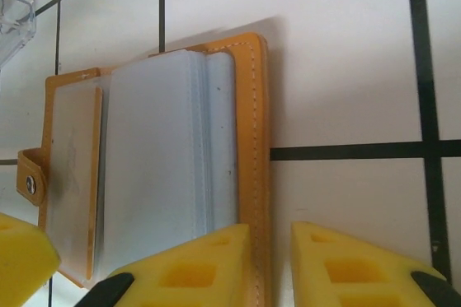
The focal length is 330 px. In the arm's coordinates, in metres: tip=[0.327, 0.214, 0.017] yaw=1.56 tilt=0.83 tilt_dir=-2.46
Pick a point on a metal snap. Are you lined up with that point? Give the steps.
Metal snap: at (31, 183)
Where the gripper would land, going straight down: (272, 238)
Offset right in the picture: about -0.142 m
Offset up in the picture: about 0.013 m
Picture right, in the arm's axes = (cos(yaw), sin(yaw)) = (cos(1.56), sin(1.56)) = (0.011, 1.000)
Picture up, in the arm's axes = (-sin(yaw), cos(yaw)) = (-1.000, 0.011)
Move = offset right * picture right + offset up * picture up = -0.142 * (0.011, 1.000) + 0.013 * (-1.000, 0.011) = (-0.015, -0.142) m
New position = tip + move = (0.327, 0.214) + (-0.015, -0.142) = (0.312, 0.072) m
Distance to move = sqrt((-0.015)^2 + (-0.142)^2) = 0.143 m
Lined up (within 0.02 m)? 0.143 >= 0.02, so no
